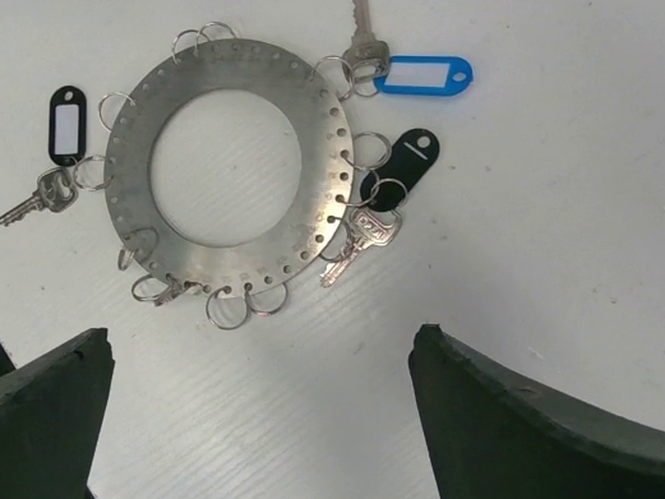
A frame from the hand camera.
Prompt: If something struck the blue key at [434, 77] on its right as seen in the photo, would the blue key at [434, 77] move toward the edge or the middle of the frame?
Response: the middle

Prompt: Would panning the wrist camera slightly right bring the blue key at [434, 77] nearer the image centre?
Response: yes

